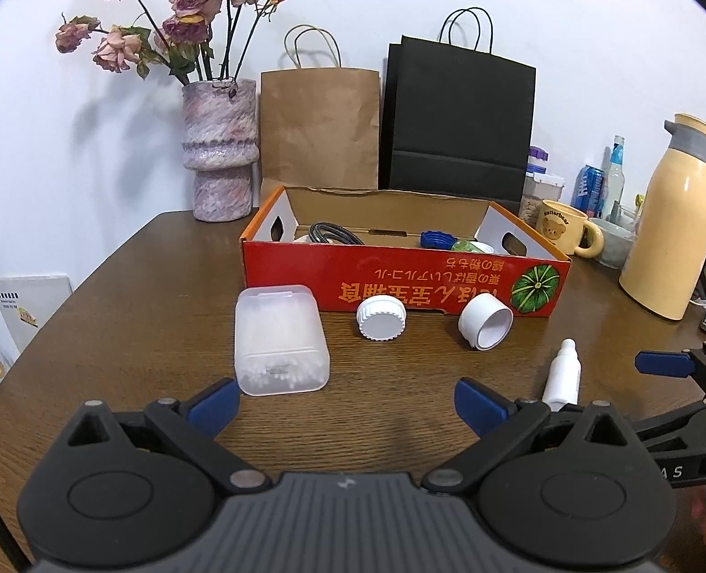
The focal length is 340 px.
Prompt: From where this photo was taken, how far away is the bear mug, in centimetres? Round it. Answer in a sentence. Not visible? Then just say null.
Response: I'd say 50 cm.

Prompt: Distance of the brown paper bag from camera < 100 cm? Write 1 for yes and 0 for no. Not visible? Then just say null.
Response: 1

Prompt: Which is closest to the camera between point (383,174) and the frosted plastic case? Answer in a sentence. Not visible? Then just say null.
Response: The frosted plastic case is nearer.

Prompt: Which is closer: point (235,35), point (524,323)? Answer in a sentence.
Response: That's point (524,323).

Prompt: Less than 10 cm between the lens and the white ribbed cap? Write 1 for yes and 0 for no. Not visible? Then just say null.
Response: 0

